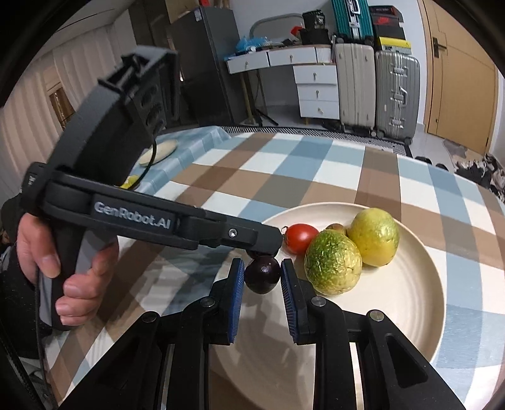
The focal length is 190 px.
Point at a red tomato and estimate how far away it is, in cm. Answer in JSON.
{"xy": [300, 238], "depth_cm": 16.8}
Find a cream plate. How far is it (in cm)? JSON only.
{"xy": [407, 303], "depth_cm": 12.0}
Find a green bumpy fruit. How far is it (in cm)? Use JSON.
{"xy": [333, 262], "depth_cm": 12.4}
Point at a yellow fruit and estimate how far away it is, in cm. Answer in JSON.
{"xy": [374, 237], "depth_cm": 13.4}
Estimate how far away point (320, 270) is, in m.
0.128
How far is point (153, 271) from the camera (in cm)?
20.3
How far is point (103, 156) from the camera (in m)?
0.074
